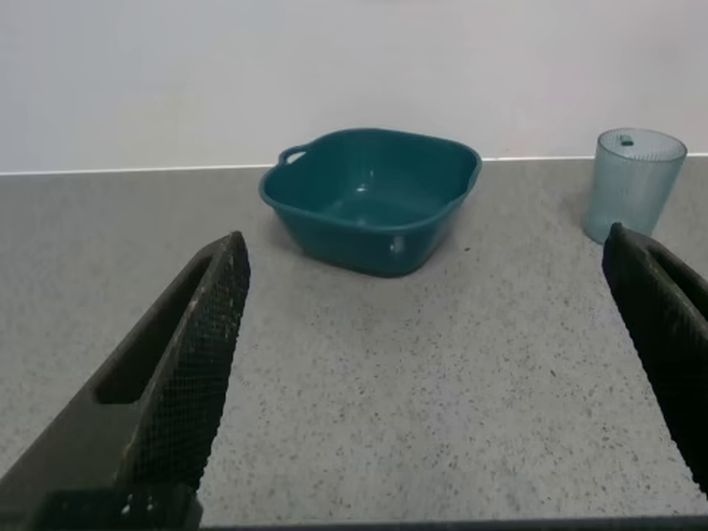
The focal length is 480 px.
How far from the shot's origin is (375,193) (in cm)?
61.8

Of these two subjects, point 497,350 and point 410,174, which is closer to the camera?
point 497,350

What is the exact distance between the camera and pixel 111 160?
748 mm

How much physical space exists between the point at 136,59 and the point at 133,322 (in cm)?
39.3

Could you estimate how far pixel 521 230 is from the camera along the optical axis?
0.542 meters

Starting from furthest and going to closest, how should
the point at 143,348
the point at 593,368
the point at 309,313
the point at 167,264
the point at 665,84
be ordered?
the point at 665,84
the point at 167,264
the point at 309,313
the point at 593,368
the point at 143,348

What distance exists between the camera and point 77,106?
27.81 inches

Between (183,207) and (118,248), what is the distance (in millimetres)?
103

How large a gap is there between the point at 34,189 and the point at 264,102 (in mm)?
360

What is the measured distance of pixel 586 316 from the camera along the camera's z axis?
42.6 cm

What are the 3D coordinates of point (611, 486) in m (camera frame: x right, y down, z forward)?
(0.171, 0.146, 0.301)

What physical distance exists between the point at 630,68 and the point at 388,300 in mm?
472

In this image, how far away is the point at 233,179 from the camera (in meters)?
0.702

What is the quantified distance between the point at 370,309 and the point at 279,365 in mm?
101

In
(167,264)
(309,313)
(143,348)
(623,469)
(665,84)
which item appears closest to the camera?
(143,348)

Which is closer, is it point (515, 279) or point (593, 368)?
point (593, 368)

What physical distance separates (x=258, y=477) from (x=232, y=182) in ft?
1.521

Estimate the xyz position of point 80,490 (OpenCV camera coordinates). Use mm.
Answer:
(-35, 29, 63)

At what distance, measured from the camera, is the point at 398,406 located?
1.207ft

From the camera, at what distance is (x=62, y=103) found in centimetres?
70.5

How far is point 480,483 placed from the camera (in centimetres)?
31.3

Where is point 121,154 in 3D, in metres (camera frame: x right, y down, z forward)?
(-0.348, -0.168, 0.742)

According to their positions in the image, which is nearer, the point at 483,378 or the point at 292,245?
the point at 483,378
